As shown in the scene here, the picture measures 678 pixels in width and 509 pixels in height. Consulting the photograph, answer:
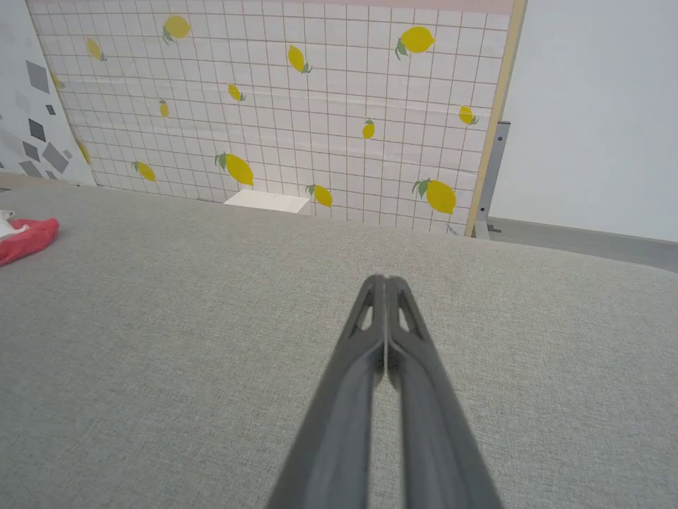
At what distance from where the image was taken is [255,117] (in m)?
0.94

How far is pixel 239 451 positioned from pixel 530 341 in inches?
9.13

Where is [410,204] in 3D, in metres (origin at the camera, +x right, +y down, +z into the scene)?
(0.198, -0.137, 0.939)

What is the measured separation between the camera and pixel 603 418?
0.22 metres

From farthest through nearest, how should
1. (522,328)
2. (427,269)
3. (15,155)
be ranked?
(15,155)
(427,269)
(522,328)

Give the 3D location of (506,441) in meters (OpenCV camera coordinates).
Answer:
(0.106, 0.119, 0.210)

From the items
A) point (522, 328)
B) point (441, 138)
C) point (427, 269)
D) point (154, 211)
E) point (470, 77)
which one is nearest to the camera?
point (522, 328)

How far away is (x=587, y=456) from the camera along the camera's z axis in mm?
200

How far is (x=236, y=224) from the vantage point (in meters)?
0.45

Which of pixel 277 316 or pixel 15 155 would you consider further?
pixel 15 155

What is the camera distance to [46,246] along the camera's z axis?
0.41 m

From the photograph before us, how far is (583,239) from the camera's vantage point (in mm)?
1026

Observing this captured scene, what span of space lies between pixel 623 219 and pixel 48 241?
1303 mm

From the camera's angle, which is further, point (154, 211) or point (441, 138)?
point (441, 138)

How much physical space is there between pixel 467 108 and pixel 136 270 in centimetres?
72.8

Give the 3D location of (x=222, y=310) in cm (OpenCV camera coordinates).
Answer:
(-10.1, 4.9, 31.3)

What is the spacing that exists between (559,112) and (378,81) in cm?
49.9

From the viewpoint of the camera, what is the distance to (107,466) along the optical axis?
214mm

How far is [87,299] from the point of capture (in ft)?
1.08

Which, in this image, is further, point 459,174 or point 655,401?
point 459,174

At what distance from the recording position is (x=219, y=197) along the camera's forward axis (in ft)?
3.65

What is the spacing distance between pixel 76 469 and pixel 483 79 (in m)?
0.86

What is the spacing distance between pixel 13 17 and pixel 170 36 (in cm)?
51.1
